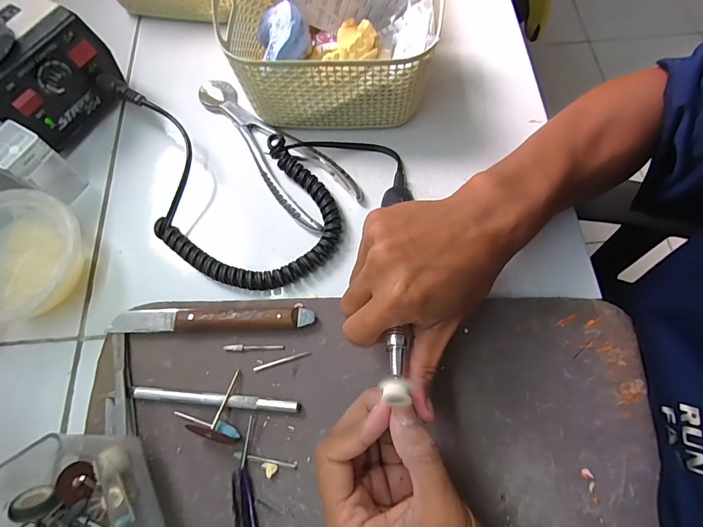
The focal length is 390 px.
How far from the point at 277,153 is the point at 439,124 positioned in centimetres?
14.9

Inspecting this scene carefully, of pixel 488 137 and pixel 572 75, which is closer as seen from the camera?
pixel 488 137

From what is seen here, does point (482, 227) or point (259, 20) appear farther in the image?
point (259, 20)

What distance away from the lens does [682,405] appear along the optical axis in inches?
8.88

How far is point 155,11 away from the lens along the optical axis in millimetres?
406

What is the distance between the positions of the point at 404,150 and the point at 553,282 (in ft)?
0.541

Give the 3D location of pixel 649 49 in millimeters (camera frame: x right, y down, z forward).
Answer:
(1084, -777, 1406)

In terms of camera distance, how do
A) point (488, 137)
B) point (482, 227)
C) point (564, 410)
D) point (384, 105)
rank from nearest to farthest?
point (482, 227) → point (564, 410) → point (384, 105) → point (488, 137)

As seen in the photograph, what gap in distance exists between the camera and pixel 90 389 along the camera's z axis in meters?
0.278

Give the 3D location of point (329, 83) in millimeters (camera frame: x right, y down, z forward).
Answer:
(-17, -137, 296)

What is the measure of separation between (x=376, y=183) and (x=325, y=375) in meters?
0.165

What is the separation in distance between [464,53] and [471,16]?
4.5cm

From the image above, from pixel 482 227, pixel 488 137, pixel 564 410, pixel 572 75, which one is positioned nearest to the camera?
pixel 482 227

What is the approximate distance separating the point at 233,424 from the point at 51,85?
303mm

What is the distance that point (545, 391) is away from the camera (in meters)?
0.267

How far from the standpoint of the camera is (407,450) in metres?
0.197

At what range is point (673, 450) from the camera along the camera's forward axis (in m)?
0.223

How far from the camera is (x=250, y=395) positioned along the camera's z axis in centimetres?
27.2

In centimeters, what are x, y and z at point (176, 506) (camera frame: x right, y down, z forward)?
(-11.4, 15.7, 25.1)

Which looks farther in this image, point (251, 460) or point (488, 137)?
point (488, 137)

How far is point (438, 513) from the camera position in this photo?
0.607 feet

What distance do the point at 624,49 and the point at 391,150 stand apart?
1.572 meters

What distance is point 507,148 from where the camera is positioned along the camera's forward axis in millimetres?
346
